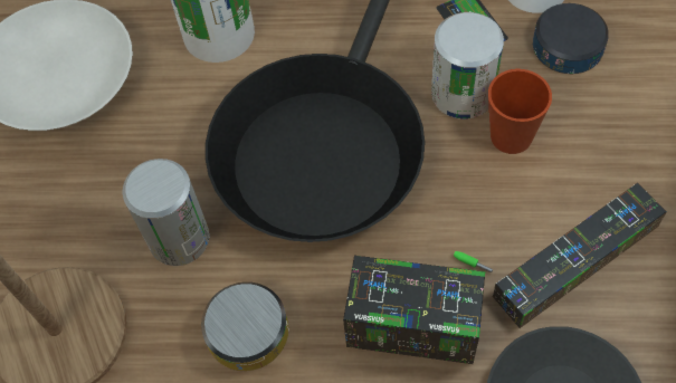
The scene depth at the pan near (319, 137) is 108 cm.
In camera coordinates, the box near (578, 255) has a depth of 96 cm.
The range from the camera to the can near (245, 326) is 94 cm.
From the lens, the cup near (520, 103) is about 105 cm away.
The vector from the pan near (319, 137) to the cup near (520, 103) has a length of 23 cm.
